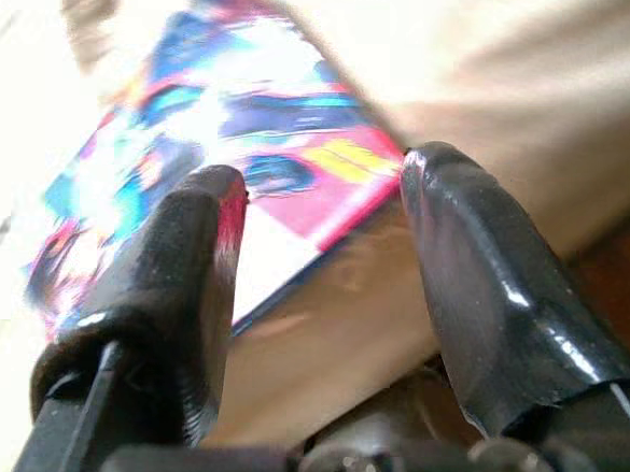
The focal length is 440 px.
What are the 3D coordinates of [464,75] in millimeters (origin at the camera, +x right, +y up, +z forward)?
(56, 60, 158)

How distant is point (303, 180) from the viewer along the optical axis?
7.05 inches

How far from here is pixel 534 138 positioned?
15.3 centimetres

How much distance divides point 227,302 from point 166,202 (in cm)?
2.0

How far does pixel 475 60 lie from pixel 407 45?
0.091 feet

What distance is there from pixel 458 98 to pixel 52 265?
235 millimetres

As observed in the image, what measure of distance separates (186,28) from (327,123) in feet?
0.350

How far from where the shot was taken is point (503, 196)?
68mm

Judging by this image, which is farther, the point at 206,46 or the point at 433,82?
the point at 206,46

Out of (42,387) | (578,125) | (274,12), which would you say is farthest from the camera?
(274,12)

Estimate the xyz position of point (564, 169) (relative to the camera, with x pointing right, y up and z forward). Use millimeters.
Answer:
(92, 25, 156)

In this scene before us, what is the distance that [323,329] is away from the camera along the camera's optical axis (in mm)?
185

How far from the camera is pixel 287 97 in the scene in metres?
0.188

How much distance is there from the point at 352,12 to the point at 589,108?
0.101 metres

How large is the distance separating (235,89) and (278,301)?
10.2cm

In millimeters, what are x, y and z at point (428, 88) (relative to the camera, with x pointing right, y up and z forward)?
(43, 57, 163)

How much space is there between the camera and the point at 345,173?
0.171 m

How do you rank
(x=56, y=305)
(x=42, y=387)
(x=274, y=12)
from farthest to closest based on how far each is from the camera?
(x=56, y=305) > (x=274, y=12) > (x=42, y=387)

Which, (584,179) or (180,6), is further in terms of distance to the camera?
(180,6)

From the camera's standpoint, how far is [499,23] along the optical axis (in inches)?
6.05

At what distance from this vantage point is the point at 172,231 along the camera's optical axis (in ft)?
0.205

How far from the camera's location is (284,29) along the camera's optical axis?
0.194 m

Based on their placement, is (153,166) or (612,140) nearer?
(612,140)
